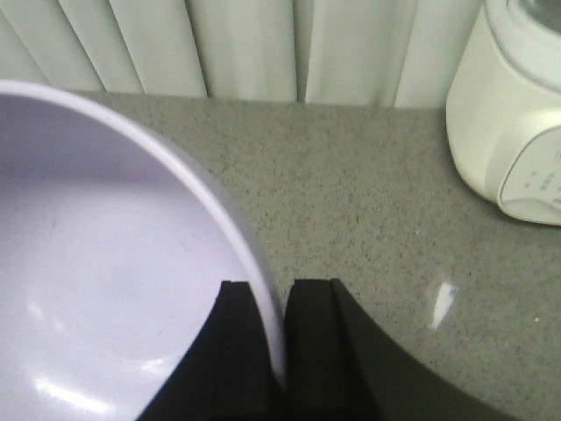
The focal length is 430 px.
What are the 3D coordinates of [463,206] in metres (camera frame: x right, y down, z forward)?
(0.206, 0.011, 0.494)

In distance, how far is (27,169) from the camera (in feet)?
0.444

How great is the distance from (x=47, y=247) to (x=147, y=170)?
5.3cm

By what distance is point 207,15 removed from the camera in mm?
544

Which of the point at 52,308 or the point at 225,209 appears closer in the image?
the point at 225,209

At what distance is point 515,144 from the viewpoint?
0.393 meters

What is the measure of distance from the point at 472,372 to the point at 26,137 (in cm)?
39.5

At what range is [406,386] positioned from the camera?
6.8 cm

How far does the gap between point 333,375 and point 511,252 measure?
1.456 feet

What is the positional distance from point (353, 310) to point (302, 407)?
2.8 cm

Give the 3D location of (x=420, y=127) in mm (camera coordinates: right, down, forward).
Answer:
(184, -90, 572)

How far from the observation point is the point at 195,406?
0.218 feet

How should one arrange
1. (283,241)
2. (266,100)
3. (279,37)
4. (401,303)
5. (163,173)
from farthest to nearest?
(266,100) > (279,37) > (283,241) > (401,303) > (163,173)

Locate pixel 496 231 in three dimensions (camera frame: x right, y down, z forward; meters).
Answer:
(0.233, 0.037, 0.472)

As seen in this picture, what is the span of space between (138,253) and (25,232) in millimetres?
38

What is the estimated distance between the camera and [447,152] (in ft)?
1.787

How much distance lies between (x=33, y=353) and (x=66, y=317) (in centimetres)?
1.6

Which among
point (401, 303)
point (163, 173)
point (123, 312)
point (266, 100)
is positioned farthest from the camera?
point (266, 100)

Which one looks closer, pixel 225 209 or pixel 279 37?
pixel 225 209

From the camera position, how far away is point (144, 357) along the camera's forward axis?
15.6 cm

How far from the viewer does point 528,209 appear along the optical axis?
44.2cm

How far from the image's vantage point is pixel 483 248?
461 millimetres

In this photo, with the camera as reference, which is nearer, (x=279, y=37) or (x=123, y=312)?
(x=123, y=312)
